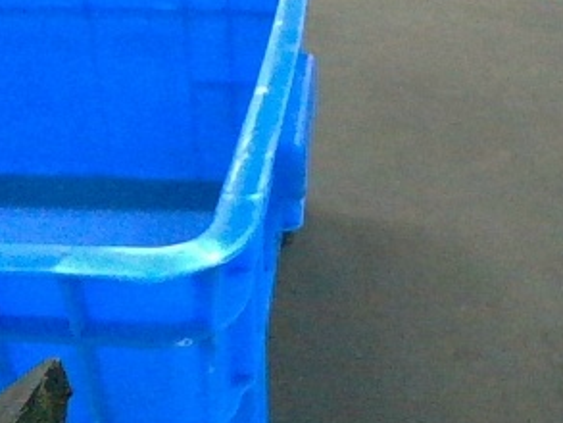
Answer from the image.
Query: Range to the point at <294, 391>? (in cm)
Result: about 39.8 centimeters
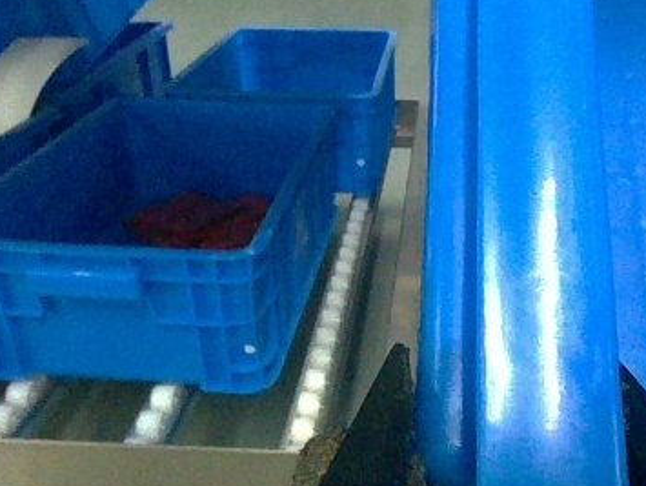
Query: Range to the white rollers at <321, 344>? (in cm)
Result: about 77.4 centimeters
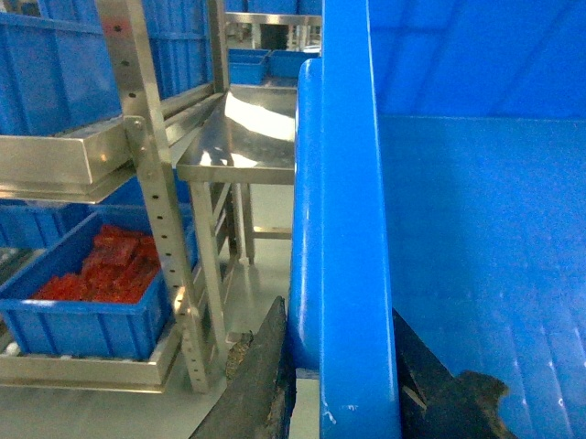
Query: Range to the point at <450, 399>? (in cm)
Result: about 6.6 centimeters
